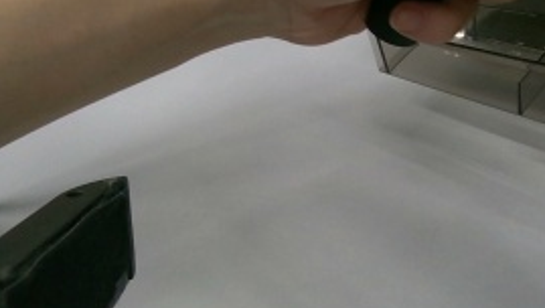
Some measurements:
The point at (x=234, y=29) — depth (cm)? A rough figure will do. 17 centimetres
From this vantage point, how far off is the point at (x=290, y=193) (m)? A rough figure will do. 0.23 metres
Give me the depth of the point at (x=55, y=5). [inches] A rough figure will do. 6 inches
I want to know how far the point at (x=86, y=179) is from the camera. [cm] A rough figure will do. 32 centimetres
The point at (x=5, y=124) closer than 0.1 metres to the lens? No
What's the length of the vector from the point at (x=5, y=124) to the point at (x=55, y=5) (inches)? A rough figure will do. 2 inches
